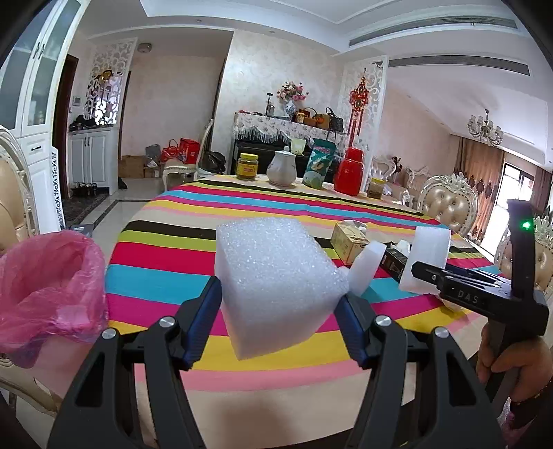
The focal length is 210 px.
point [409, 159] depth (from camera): 361.6 cm
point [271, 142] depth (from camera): 247.5 cm
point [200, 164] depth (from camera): 259.9 cm
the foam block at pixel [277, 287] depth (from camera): 9.9 cm
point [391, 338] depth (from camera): 6.1 cm
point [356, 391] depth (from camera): 15.5 cm
